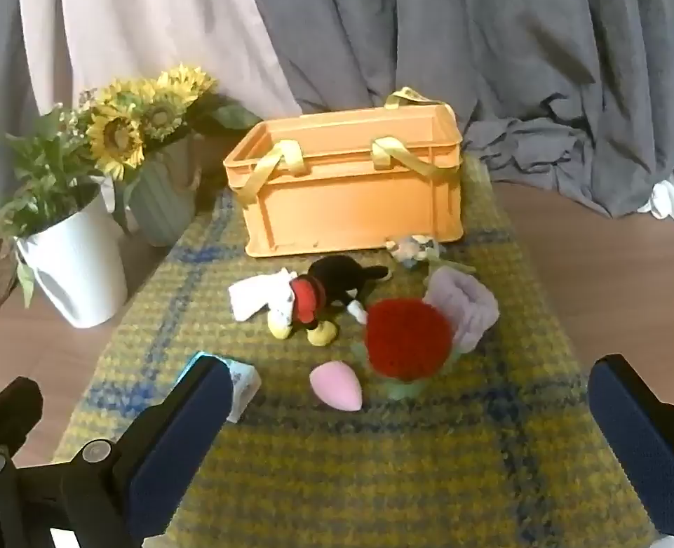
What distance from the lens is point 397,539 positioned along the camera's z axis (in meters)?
0.26

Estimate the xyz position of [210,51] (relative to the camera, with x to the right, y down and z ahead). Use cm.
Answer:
(-22.5, -35.8, 63.2)

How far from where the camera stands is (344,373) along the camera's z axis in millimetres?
362

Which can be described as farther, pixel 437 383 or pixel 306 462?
pixel 437 383

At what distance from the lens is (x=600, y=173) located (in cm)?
56.2

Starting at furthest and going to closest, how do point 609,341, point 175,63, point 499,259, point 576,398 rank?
1. point 175,63
2. point 499,259
3. point 609,341
4. point 576,398

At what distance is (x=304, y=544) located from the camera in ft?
0.89

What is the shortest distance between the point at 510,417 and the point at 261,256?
38.6cm

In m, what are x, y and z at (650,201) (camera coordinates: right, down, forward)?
(0.467, -0.101, 0.520)

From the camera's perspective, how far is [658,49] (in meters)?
0.39

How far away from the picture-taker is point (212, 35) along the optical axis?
0.62m

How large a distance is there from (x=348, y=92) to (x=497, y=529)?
0.63 metres

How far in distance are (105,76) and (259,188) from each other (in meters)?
0.41

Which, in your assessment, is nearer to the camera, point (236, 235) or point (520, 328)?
point (520, 328)

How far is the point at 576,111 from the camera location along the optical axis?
0.59m

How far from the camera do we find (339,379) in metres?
0.36

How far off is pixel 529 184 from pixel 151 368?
0.63 m

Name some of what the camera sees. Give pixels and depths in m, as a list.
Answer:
- pink egg-shaped sponge (338,385): 0.356 m
- red woolly ball (408,336): 0.353 m
